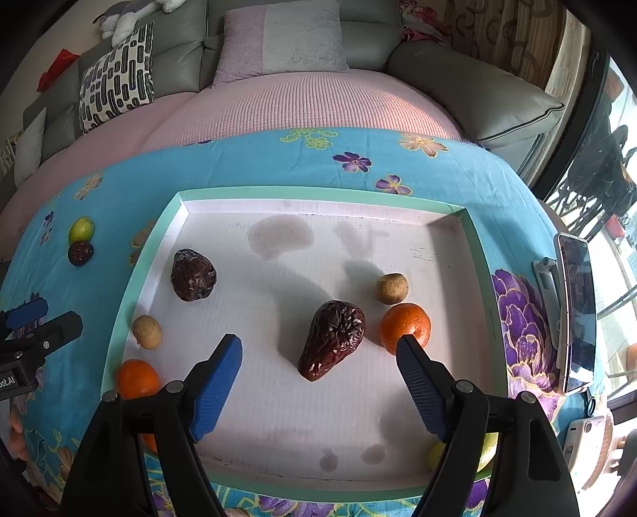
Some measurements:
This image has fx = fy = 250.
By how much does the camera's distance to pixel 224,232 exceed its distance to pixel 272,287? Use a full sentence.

The extra depth of pixel 224,232 over pixel 272,287 is 2.9 cm.

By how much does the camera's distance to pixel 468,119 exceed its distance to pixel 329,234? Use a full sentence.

The extra depth of pixel 468,119 over pixel 329,234 is 14.7 cm.

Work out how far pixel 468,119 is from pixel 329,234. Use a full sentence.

distance from pixel 468,119 to pixel 329,234 is roughly 44.8 cm

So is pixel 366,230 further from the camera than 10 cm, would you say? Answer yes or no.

yes

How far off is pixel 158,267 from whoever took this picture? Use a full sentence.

In camera coordinates, pixel 158,267 has a depth of 19.4 cm.

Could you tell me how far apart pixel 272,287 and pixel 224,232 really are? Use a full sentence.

Between pixel 272,287 and pixel 224,232, the distance is 7.8 cm.

